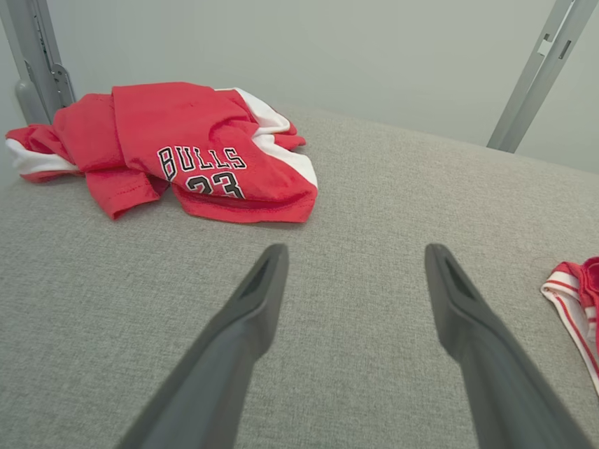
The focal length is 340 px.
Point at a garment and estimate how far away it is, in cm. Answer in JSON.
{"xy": [194, 137], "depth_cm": 26.3}
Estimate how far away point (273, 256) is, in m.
0.097
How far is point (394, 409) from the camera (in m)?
0.185
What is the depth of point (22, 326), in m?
0.179
